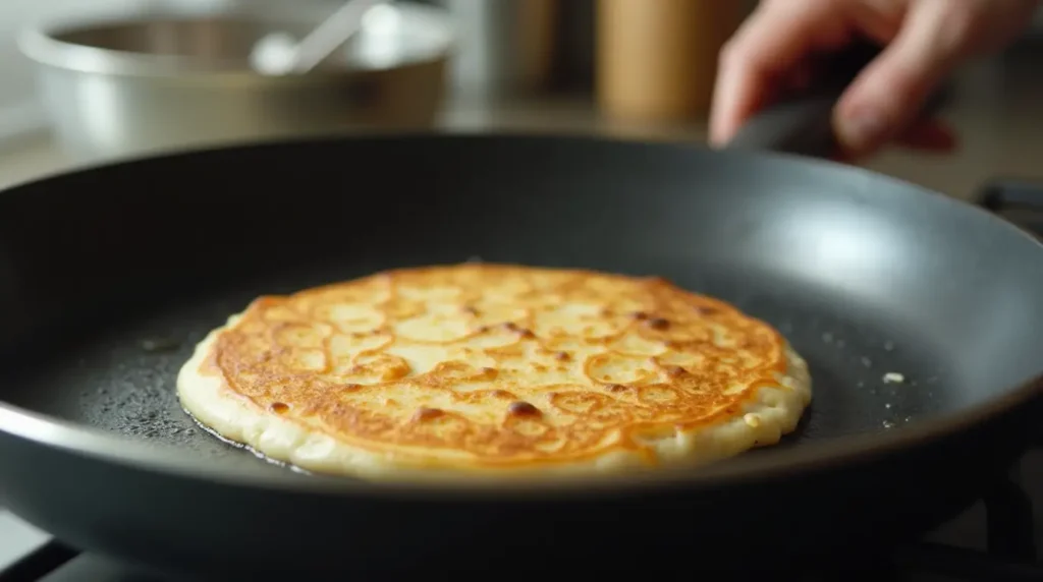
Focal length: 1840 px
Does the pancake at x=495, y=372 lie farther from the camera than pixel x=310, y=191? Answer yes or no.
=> No.
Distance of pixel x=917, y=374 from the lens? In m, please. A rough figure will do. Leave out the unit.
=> 0.47
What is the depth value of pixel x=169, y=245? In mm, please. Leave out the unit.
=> 524
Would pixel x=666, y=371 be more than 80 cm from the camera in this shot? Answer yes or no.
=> No.
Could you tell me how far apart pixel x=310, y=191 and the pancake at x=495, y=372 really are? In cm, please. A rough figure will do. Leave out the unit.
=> 14
